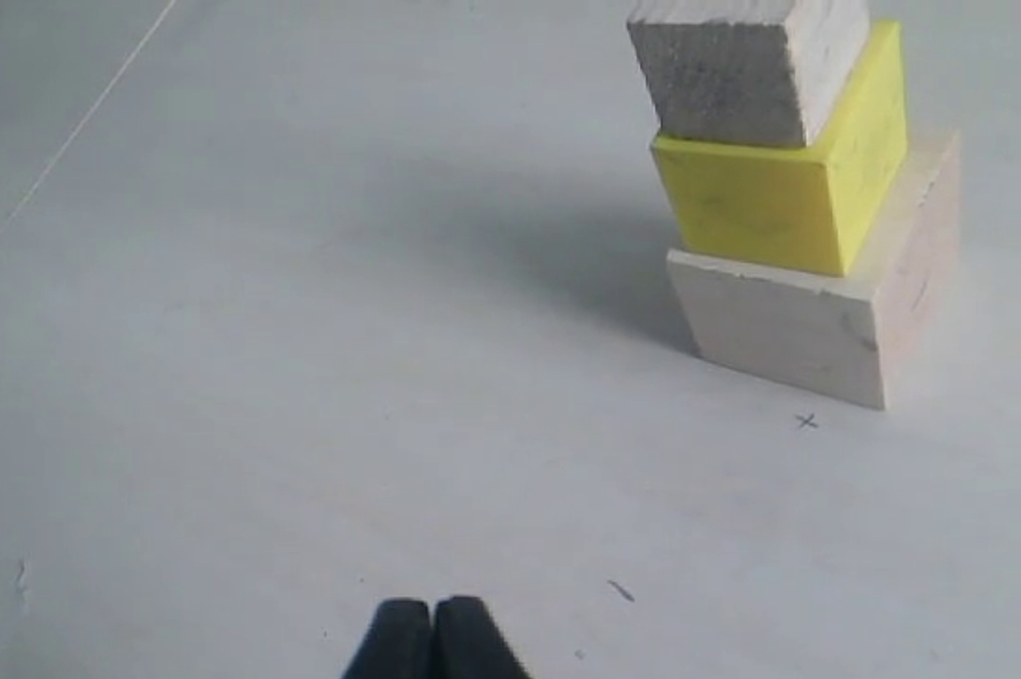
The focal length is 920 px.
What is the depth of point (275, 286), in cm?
60.1
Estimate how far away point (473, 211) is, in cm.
55.1
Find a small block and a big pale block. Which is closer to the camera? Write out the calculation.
Small block: at (749, 73), depth ≈ 27.6 cm
Big pale block: at (831, 336), depth ≈ 35.3 cm
Comparison: 27.6 < 35.3
Closer: small block
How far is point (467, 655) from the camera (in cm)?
9.9
